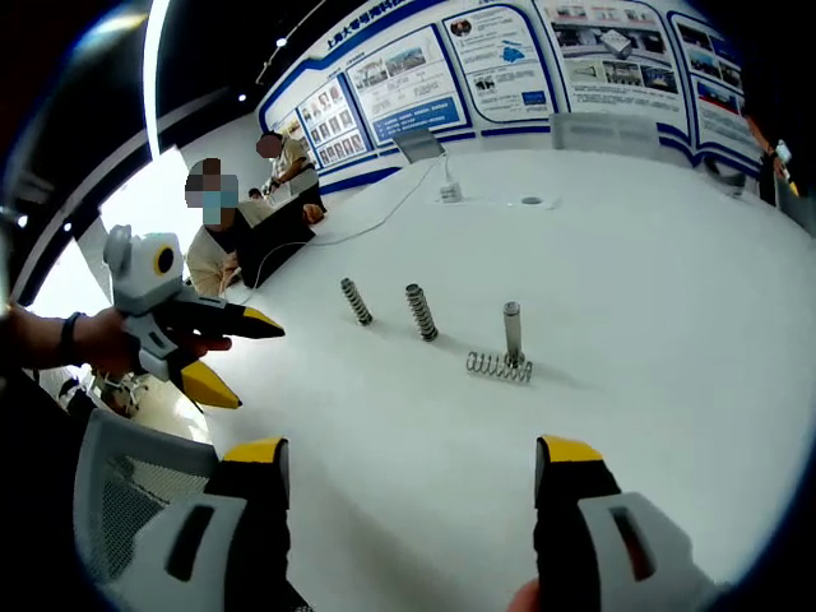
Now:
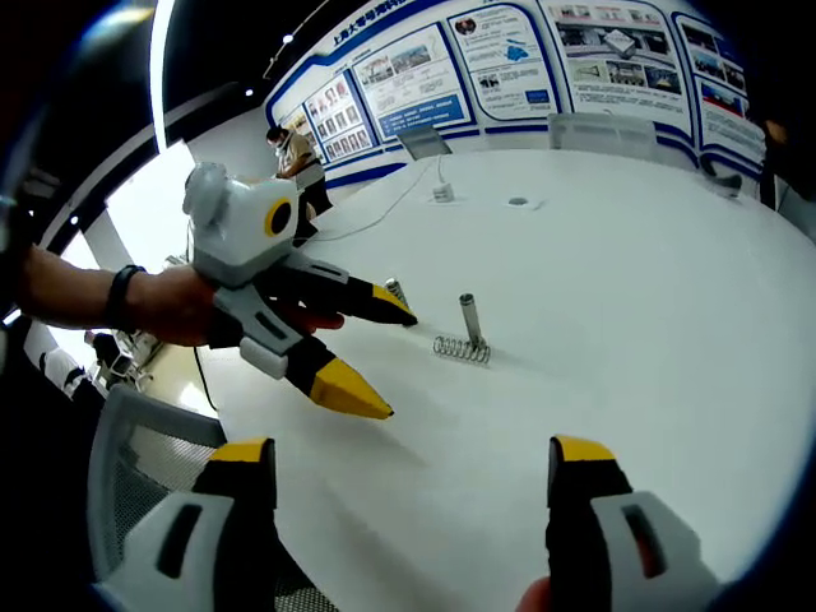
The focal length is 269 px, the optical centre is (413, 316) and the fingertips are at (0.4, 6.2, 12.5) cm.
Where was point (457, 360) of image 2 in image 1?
[492, 377]
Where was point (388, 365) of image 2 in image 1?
[412, 385]
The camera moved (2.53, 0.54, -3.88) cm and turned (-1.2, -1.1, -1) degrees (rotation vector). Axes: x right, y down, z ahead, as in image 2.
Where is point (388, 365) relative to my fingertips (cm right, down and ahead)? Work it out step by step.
Match in image 1: (412, 385)
Lens distortion: small
Without the rotation = (412, 385) rotated by (1.2, 1.1, 1) degrees = (416, 379)
Shift in x = 416 - 388 = 28 px
Pixels from centre = 416 - 413 = 3 px
Depth = (focal length * move right - pixels from centre * move ahead) / shift = (269 * 2.53 - 3 * (-3.88)) / 28 = (680.57 - (-11.64)) / 28 = 692.21 / 28 = 24.7 cm
Right of the camera = (x - centre x) * depth / focal length = (388 - 413) * 24.7 / 269 = -2.3 cm
Down from the camera = (y - centre y) * depth / focal length = (365 - 316) * 24.7 / 269 = 4.5 cm
From the fingertips = (right, down, depth) - fingertips = (-2.3, 4.5, 24.7) - (0.4, 6.2, 12.5) = (-2.7, -1.7, 12.2) cm
Would closing now pinch that exact spot? no
